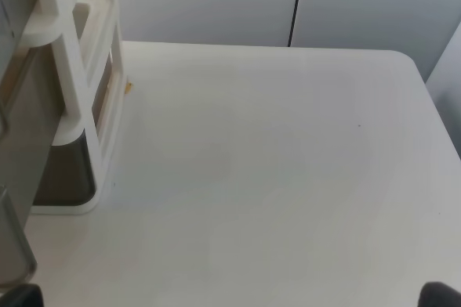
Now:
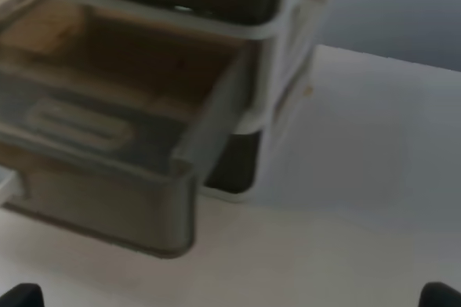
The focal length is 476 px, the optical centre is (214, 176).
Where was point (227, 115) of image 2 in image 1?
[37, 128]
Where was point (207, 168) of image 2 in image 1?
[30, 187]
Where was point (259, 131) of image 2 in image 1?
[83, 137]
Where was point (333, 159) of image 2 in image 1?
[167, 145]
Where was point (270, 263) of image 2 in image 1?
[132, 261]
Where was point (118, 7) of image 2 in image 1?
out of view
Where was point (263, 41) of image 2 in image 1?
[51, 46]
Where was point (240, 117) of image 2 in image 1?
[56, 127]
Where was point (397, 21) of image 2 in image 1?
[192, 5]
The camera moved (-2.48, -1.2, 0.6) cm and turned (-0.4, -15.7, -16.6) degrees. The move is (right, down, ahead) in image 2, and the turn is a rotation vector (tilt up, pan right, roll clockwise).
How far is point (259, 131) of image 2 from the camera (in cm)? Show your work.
Match in image 1: (83, 137)
Lens distortion: small
With the camera's turn undone = (83, 137) rotated by (0.4, 15.7, 16.6) degrees = (231, 119)
Parallax in x = 231 - 259 = -28 px
Pixels from centre = 231 - 214 = 17 px
Depth = (focal length * move right - pixels from centre * move ahead) / parallax = (476 * (-2.48) - 17 * 0.6) / (-28) = (-1180.48 - 10.2) / (-28) = -1190.68 / (-28) = 42.5 cm
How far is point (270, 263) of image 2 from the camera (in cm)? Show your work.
Match in image 1: (132, 261)
Lens distortion: small
With the camera's turn undone = (132, 261) rotated by (0.4, 15.7, 16.6) degrees = (242, 248)
Parallax in x = 242 - 270 = -28 px
Pixels from centre = 242 - 214 = 28 px
Depth = (focal length * move right - pixels from centre * move ahead) / parallax = (476 * (-2.48) - 28 * 0.6) / (-28) = (-1180.48 - 16.8) / (-28) = -1197.28 / (-28) = 42.8 cm
